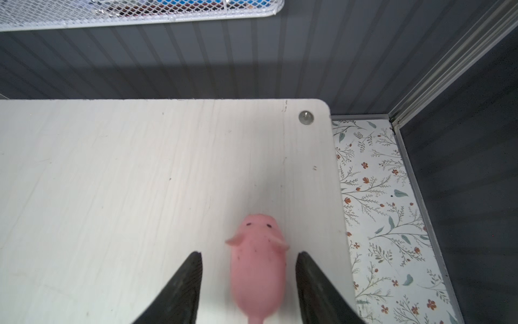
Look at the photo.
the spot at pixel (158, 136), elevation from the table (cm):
0.0
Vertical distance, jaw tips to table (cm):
2.1
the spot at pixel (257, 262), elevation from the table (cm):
2.6
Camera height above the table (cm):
12.8
